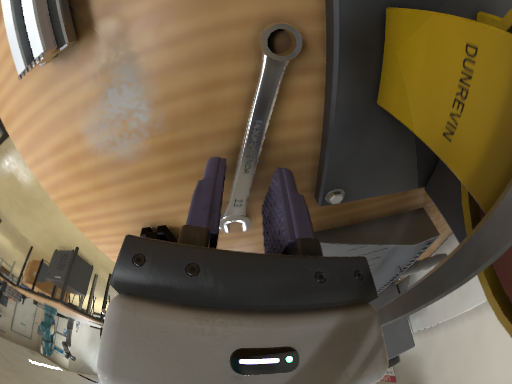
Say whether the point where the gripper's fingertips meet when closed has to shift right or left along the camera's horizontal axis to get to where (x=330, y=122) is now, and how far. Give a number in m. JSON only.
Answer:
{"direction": "right", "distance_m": 0.051}

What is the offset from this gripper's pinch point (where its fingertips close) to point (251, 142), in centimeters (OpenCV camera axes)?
(0.4, -2.7, -0.5)

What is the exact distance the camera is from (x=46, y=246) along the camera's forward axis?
1.738 meters

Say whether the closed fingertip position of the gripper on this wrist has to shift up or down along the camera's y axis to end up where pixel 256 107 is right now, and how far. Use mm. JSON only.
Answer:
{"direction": "up", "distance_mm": 44}

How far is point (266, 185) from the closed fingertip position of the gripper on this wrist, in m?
0.034

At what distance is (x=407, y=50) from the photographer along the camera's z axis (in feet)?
0.202

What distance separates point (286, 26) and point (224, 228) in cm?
16.4

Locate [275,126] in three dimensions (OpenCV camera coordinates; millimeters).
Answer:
(12, -42, 126)

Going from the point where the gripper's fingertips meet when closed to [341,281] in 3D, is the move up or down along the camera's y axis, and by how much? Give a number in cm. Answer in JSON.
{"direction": "down", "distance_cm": 3.7}

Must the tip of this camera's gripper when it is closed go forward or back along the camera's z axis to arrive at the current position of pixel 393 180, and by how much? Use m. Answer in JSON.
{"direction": "forward", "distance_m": 0.021}

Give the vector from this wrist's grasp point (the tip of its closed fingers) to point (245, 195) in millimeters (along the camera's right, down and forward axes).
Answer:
(-2, 7, 28)

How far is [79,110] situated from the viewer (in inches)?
3.75

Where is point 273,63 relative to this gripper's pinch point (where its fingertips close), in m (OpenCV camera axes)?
(0.015, -0.062, -0.039)

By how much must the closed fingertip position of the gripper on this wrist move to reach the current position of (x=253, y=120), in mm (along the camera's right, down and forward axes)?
(5, -38, -16)

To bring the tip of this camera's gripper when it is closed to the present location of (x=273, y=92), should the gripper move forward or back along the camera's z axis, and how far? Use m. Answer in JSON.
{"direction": "back", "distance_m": 0.027}

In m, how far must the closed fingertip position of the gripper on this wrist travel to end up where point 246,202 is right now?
0.037

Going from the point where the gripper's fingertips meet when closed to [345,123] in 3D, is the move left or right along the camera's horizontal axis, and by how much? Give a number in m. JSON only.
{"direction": "right", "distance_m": 0.061}

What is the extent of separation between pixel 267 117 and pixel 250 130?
13 mm

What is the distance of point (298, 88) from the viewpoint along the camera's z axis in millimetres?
109
